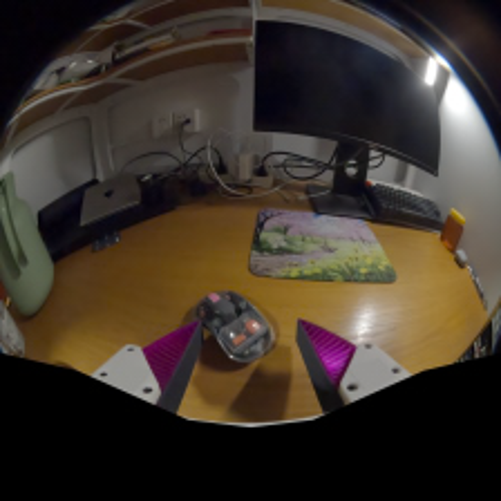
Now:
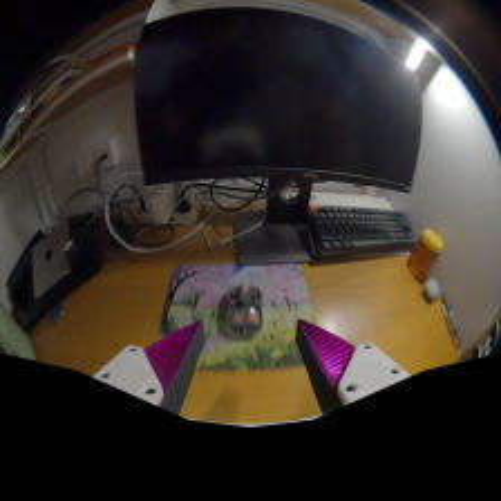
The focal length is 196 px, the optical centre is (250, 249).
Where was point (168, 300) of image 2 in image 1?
[258, 229]
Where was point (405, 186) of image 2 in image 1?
[434, 170]
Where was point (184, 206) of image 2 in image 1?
[262, 172]
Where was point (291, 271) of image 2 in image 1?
[359, 223]
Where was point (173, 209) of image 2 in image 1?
[253, 172]
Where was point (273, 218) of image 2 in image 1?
[338, 188]
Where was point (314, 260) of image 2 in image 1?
[373, 219]
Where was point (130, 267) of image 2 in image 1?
[212, 207]
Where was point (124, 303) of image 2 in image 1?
[208, 229]
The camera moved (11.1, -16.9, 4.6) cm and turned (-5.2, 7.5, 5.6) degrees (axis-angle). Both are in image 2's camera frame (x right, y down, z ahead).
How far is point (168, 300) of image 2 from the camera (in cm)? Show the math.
Same point in image 1: (258, 229)
Lens distortion: too large to triangulate
Depth by eye ≈ 33.0 cm
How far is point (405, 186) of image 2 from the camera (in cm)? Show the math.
Same point in image 1: (434, 170)
Lens distortion: too large to triangulate
Depth by eye ≈ 31.9 cm
